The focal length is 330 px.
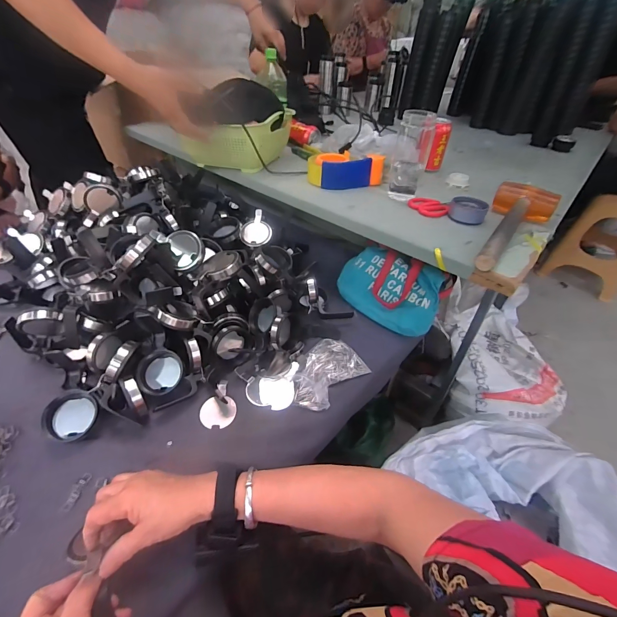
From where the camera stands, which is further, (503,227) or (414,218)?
(414,218)

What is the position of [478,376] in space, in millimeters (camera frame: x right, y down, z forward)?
(458, 184, 880)

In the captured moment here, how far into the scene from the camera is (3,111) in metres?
0.82

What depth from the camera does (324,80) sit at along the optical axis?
122.7 cm

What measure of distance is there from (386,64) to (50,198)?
1.26 m

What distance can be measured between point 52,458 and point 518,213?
825 millimetres

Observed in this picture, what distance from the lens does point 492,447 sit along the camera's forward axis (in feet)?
1.95

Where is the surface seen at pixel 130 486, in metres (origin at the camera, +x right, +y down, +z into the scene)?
(-0.195, 0.195, 0.358)

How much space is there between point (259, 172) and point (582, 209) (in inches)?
57.00

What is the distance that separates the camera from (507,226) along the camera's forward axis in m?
0.55

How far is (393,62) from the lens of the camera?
4.130ft

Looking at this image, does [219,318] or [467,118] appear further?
[467,118]

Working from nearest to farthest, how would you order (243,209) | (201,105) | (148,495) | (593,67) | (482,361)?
(148,495) → (201,105) → (243,209) → (482,361) → (593,67)

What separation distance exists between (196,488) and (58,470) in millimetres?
234

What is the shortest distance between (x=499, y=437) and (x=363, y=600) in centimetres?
36.6

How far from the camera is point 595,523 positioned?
470mm

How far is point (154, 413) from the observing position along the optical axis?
1.685 feet

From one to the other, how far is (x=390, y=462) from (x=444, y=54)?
4.286 ft

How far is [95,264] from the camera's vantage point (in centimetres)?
53.9

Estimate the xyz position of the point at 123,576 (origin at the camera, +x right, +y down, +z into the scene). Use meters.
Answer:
(-0.203, 0.295, 0.359)

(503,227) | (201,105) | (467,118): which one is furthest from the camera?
(467,118)

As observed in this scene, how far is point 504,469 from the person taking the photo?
1.857ft

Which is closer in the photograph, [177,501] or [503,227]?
[177,501]
